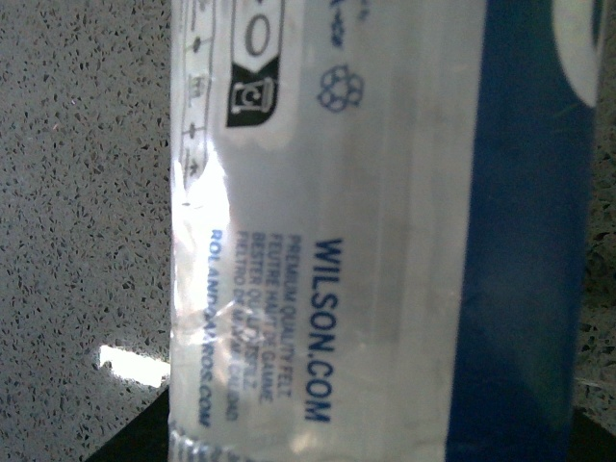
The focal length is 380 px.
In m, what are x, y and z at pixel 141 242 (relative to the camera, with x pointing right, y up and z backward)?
(-0.061, -0.002, -0.141)

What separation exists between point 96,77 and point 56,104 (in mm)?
23

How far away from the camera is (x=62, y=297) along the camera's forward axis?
0.513 ft

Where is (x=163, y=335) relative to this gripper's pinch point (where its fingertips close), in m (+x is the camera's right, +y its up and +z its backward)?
(-0.061, -0.014, -0.040)

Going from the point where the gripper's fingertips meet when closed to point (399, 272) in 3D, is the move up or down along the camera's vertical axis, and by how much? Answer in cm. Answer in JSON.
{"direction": "up", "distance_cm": 1.7}

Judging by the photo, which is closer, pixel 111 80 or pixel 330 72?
pixel 330 72

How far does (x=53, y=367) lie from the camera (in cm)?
16.0

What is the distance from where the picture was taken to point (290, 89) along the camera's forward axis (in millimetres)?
56

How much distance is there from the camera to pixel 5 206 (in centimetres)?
16.6

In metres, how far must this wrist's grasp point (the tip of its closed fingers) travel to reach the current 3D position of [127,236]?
0.09

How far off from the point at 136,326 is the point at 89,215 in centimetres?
4.8

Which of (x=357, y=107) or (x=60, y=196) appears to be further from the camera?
(x=60, y=196)

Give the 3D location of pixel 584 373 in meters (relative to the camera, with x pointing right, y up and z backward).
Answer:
(0.071, -0.036, -0.098)

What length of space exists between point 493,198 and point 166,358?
12.6 cm

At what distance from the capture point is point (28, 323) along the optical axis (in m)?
0.16

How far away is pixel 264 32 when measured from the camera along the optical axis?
5.6 cm

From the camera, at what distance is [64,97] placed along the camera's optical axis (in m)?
0.15

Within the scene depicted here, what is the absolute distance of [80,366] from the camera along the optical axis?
15.5 cm

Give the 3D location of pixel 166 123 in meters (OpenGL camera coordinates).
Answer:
(-0.050, 0.040, -0.135)

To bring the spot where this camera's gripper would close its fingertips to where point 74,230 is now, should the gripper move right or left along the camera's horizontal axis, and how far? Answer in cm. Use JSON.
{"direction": "left", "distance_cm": 10.2}

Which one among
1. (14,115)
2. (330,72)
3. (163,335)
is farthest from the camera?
(14,115)

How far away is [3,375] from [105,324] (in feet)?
0.22

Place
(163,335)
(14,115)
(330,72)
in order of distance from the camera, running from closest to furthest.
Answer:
(330,72)
(163,335)
(14,115)

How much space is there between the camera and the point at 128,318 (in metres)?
0.14
